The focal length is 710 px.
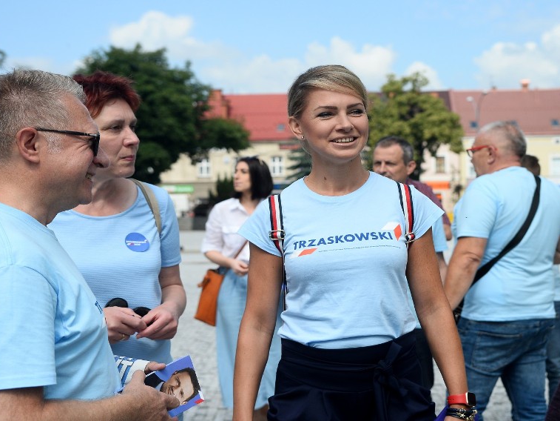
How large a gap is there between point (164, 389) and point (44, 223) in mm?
667

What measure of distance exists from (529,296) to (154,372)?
268 centimetres

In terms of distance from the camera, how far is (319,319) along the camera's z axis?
257cm

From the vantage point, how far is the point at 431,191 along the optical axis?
5193 millimetres

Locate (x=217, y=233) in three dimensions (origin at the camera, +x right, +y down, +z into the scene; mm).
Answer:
(-563, 209, 6344)

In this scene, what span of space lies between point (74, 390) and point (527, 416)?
10.8 feet

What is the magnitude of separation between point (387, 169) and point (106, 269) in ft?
8.86

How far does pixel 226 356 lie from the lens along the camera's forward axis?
232 inches

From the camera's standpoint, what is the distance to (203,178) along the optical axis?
235ft

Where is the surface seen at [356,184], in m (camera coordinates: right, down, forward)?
(0.30, -0.10, 2.73)

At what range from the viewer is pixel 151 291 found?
2.96m

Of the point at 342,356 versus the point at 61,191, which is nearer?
the point at 61,191

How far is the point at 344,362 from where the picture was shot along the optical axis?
2.51m

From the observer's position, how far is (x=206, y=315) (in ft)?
19.9

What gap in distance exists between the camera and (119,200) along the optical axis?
3070 mm

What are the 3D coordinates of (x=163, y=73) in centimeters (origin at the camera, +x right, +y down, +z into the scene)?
(-826, -971, 5035)

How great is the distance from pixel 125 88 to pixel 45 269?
5.22ft

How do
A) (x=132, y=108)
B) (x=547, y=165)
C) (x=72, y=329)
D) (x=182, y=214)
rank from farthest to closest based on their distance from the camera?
(x=547, y=165)
(x=182, y=214)
(x=132, y=108)
(x=72, y=329)

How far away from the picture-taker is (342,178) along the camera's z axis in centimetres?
273

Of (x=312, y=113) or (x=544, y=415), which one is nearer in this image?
(x=312, y=113)

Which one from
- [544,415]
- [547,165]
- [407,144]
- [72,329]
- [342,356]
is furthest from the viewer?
[547,165]

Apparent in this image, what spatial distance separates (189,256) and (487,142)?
19.6 meters

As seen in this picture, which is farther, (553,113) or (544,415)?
(553,113)
